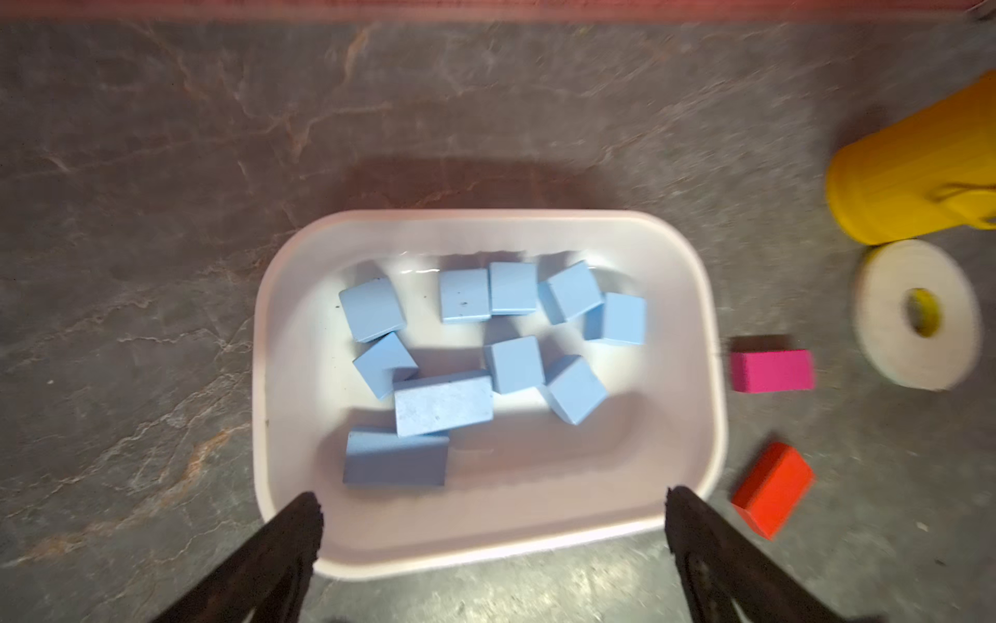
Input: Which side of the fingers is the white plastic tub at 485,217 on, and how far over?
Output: Left: 0.5 cm.
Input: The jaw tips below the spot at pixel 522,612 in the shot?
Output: No.
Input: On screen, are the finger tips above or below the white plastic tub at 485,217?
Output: Below.
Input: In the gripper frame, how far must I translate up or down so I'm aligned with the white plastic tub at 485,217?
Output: Up: 4.4 cm.
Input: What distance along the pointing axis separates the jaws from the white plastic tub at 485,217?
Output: 12.4 cm.
